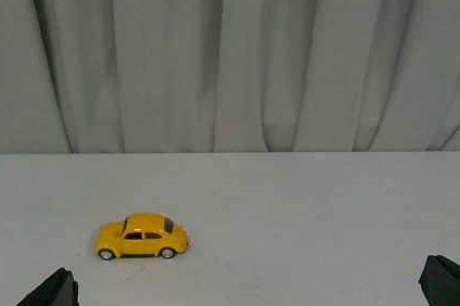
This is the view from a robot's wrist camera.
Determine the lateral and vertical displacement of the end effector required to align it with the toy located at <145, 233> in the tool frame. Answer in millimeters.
To line the gripper up with the toy located at <145, 233> in its own frame, it should move 61 mm left and 209 mm down.
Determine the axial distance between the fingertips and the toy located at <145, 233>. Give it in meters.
The toy located at <145, 233> lies ahead of the gripper tips, along the gripper axis, by 0.282 m.
